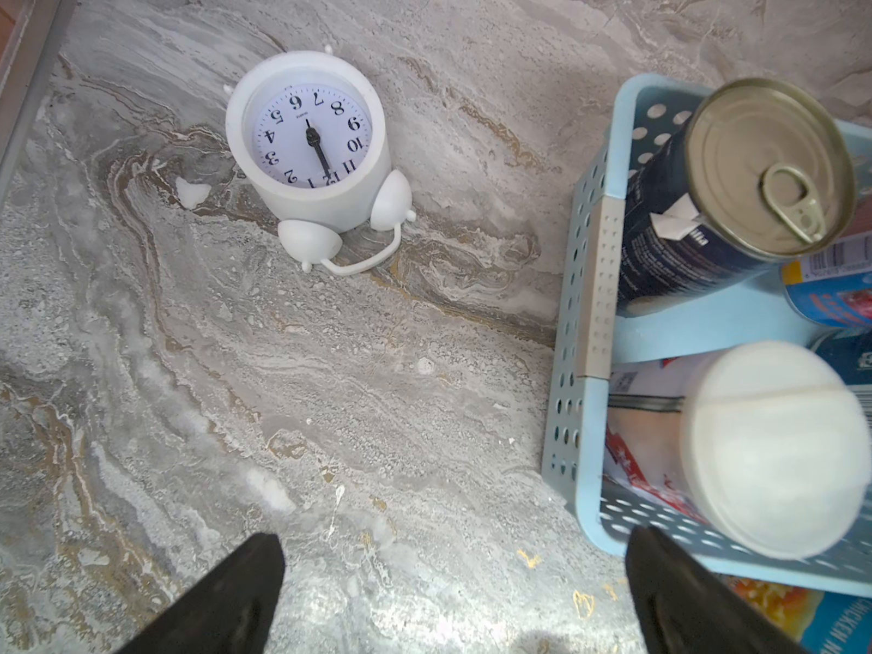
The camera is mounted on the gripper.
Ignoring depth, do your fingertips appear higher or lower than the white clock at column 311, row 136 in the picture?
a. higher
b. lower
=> b.
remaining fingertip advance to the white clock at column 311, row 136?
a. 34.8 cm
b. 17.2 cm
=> b.
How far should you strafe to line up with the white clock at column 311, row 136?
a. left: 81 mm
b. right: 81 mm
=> a.
